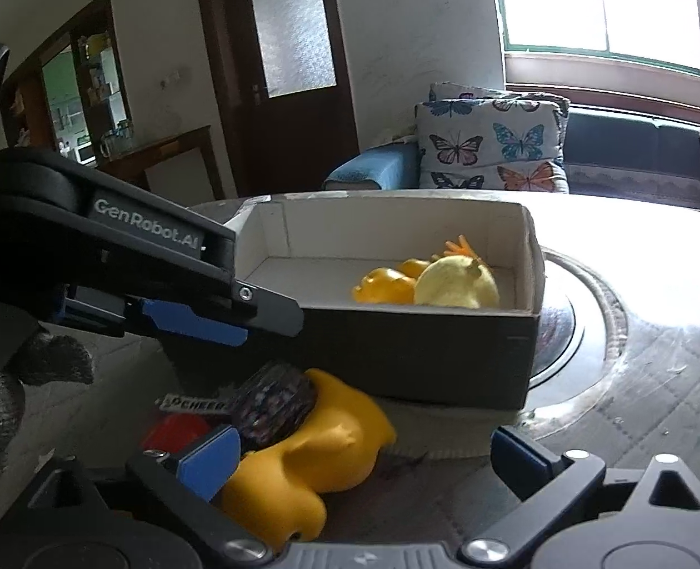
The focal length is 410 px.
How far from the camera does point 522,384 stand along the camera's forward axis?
21.6 centimetres

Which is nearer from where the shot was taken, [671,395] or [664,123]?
[671,395]

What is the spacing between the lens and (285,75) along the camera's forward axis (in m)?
2.360

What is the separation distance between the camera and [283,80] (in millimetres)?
2378

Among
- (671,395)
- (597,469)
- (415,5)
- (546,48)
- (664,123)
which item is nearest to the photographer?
(597,469)

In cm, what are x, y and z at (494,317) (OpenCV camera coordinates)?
(7.3, 1.6, 20.1)

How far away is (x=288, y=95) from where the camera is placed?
7.580ft

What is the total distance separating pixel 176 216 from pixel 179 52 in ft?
8.966

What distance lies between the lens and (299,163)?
2449 mm

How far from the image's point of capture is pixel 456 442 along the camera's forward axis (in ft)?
0.699

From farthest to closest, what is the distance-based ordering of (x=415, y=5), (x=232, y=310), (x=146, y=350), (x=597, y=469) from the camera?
1. (x=415, y=5)
2. (x=146, y=350)
3. (x=232, y=310)
4. (x=597, y=469)

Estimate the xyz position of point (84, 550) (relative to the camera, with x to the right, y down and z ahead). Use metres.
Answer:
(-0.043, 0.040, 0.045)

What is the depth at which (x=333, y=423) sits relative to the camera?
18.3cm

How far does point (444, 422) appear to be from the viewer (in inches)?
9.01

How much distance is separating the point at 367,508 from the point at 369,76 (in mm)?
2089

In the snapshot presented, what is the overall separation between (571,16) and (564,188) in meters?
1.513

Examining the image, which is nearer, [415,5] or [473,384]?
[473,384]

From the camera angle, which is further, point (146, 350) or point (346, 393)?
point (146, 350)

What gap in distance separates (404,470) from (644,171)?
1894mm

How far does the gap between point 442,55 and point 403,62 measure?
19.4 cm

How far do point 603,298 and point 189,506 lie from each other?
356mm

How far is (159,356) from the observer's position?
1.103ft

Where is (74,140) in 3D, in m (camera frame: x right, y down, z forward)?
(-3.071, -1.696, 3.685)
